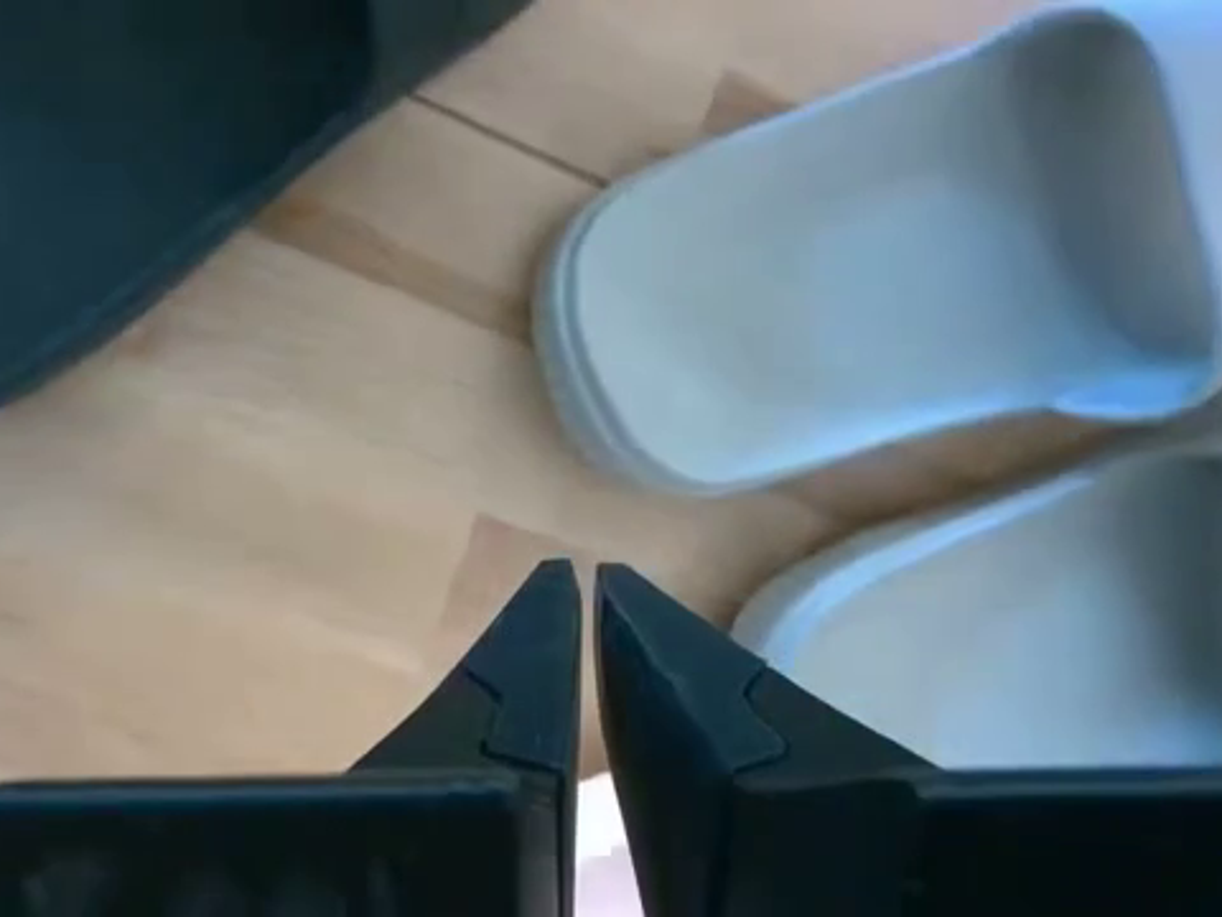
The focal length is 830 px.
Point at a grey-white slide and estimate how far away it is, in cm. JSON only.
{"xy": [1024, 230], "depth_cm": 22.2}
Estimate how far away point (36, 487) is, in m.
0.182
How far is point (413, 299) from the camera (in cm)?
20.0
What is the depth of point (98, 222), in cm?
16.6
